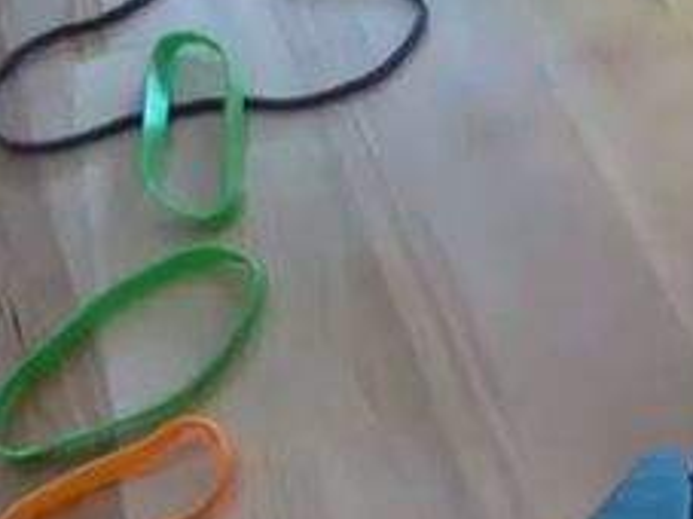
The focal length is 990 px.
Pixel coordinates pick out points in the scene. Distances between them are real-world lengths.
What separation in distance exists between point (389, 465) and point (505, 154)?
0.096 metres

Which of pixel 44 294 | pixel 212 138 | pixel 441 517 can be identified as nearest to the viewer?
pixel 441 517

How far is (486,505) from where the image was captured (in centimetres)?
21.3

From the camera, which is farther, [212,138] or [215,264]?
[212,138]

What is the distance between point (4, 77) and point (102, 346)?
0.378ft

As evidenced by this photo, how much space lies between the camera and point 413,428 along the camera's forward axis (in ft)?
0.753

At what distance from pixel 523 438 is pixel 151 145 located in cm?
14.2

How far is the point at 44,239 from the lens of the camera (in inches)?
11.61

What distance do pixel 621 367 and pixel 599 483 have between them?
0.098 ft

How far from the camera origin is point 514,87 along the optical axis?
290 mm

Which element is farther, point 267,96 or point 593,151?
point 267,96

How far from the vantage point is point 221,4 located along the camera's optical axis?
34.3cm

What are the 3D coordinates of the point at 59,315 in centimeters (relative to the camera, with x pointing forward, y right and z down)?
(27.7, -7.0, 1.5)

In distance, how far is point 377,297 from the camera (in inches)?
10.04

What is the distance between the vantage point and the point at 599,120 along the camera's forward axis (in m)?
0.274

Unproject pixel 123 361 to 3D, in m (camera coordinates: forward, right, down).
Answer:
(0.262, -0.052, 0.026)

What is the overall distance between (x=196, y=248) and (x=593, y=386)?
0.361ft

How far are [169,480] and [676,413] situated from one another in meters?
0.115

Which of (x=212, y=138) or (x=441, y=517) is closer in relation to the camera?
(x=441, y=517)

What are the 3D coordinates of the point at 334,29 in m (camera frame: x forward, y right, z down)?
(0.322, -0.002, -0.071)

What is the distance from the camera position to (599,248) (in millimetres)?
247

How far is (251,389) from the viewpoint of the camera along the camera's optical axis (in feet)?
0.812

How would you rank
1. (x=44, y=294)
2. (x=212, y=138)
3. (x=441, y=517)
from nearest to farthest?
1. (x=441, y=517)
2. (x=44, y=294)
3. (x=212, y=138)
